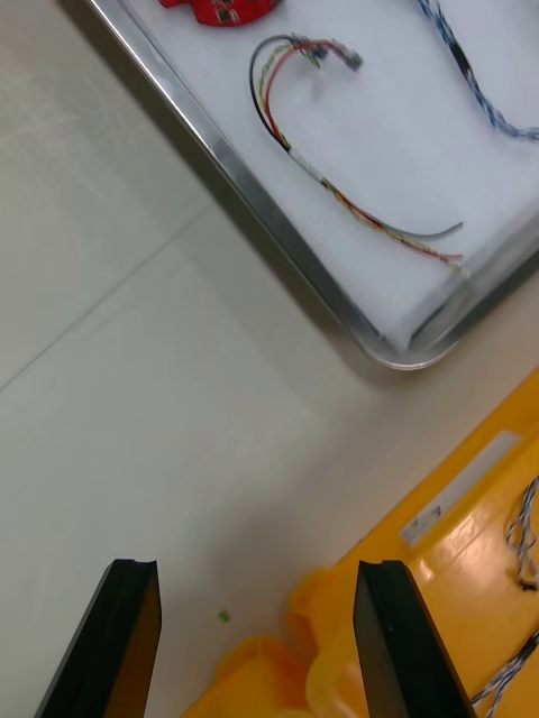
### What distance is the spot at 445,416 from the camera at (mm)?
It's about 293mm away.

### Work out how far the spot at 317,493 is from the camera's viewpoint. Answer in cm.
It's about 27.9cm away.

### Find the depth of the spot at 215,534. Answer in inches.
Roughly 10.3in from the viewpoint.

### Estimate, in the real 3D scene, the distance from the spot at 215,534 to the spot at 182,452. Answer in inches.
Just about 2.1in.

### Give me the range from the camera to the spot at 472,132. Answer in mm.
Around 283mm.

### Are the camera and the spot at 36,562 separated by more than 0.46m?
No

